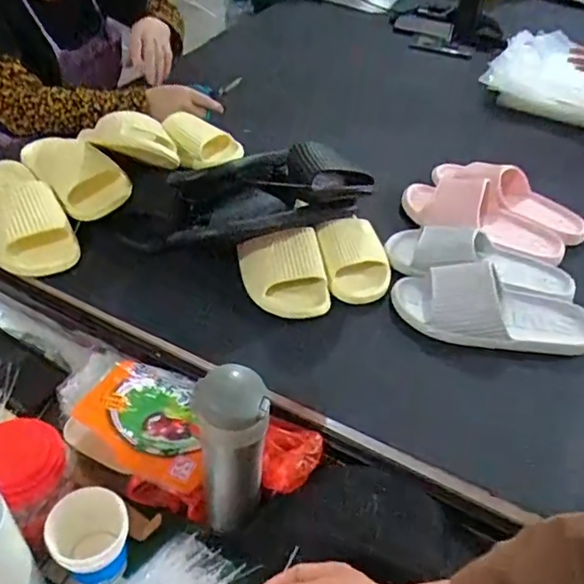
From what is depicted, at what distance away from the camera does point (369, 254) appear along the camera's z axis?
825 mm

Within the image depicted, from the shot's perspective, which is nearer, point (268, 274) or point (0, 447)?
point (0, 447)

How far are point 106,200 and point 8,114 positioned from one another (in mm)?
378

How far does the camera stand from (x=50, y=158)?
0.918 metres

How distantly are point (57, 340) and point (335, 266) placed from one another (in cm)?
41.0

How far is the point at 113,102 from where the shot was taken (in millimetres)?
1034

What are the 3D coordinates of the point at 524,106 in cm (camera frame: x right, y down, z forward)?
(53.3, -42.5, 133.5)

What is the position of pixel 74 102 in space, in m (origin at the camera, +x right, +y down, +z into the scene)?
(-0.385, -0.336, 1.039)

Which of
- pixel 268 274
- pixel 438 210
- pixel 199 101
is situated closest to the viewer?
pixel 268 274

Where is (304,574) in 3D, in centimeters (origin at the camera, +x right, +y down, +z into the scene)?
(1.2, 25.3, 51.4)

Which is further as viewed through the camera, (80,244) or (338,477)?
(80,244)

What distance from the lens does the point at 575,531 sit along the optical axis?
0.378 metres

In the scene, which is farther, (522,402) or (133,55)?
(133,55)

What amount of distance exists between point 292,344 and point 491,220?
422mm

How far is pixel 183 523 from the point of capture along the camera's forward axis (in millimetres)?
660

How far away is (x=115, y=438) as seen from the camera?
2.008 ft

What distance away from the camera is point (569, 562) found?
36.7 centimetres

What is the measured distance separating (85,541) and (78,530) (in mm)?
17

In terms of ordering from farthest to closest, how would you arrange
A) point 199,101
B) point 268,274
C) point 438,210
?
point 199,101 → point 438,210 → point 268,274

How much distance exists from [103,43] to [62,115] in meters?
0.342

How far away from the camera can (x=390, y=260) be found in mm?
849

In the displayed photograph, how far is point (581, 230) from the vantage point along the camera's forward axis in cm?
94.3
